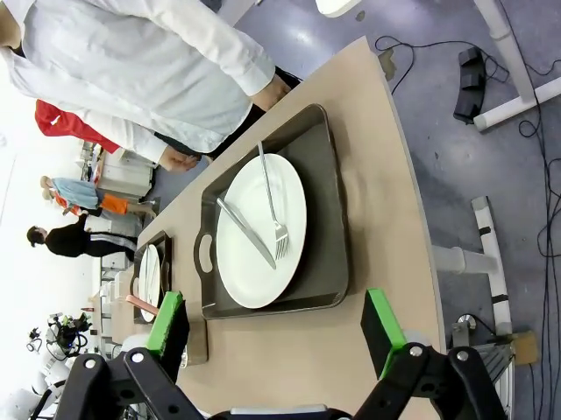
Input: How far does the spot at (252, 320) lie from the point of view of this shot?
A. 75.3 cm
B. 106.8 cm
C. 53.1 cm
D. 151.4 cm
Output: C.
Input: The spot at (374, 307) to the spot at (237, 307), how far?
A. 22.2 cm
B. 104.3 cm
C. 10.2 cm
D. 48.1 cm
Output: D.
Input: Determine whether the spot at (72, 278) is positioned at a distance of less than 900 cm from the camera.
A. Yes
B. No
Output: A.
